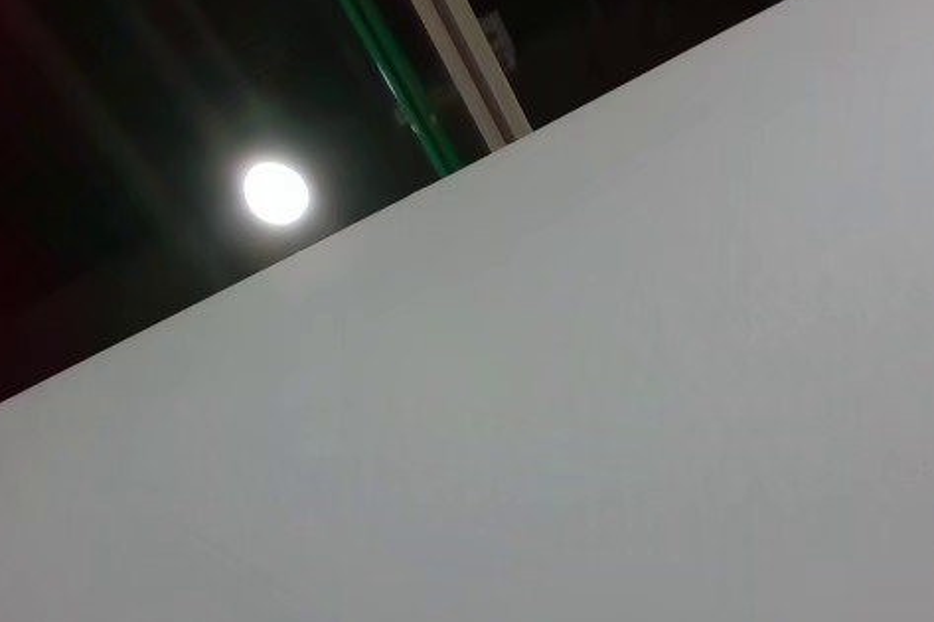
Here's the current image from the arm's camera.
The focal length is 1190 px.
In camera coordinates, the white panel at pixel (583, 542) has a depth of 0.7 m.
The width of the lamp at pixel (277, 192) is 0.2 m.
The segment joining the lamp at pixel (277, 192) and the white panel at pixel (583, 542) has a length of 3.2 m.
